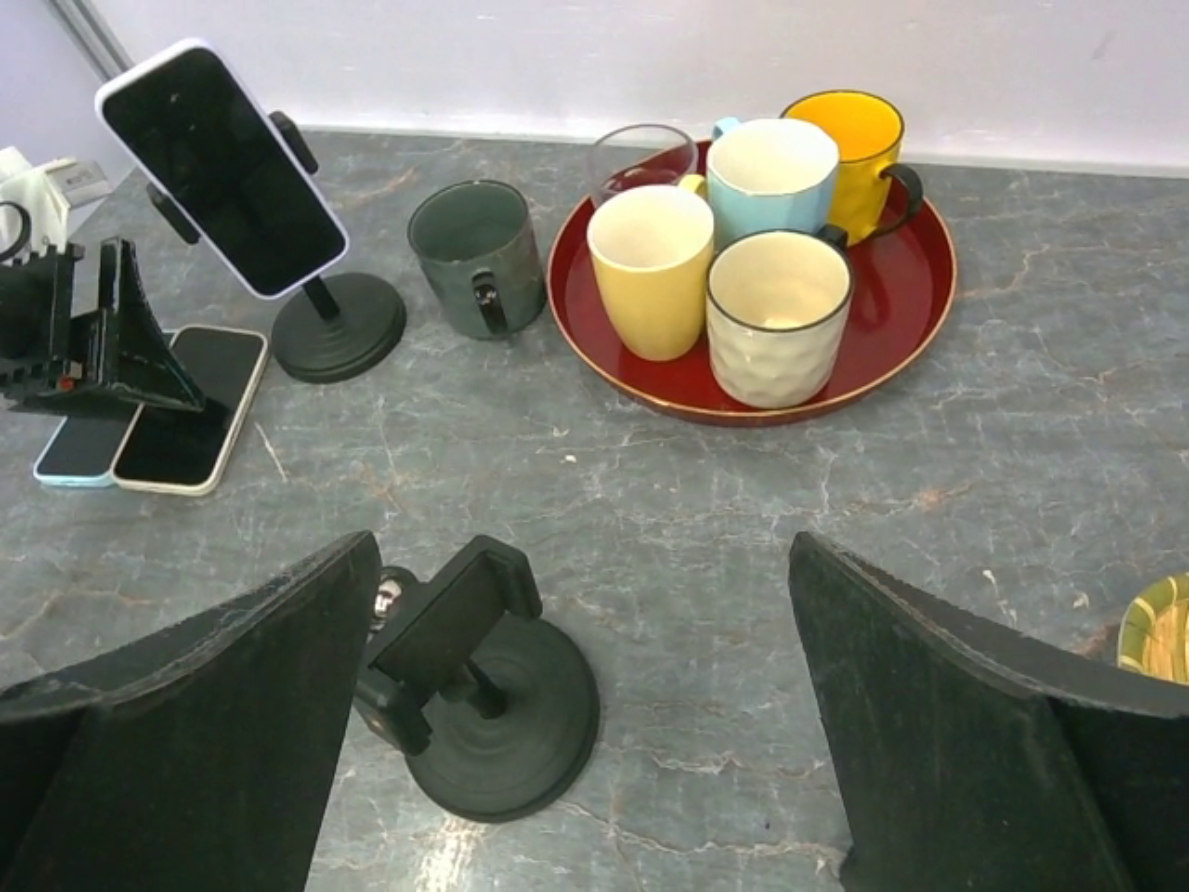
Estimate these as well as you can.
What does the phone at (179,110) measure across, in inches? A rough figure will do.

3 in

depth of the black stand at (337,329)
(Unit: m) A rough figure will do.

0.58 m

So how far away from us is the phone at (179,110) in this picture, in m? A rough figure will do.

0.40 m

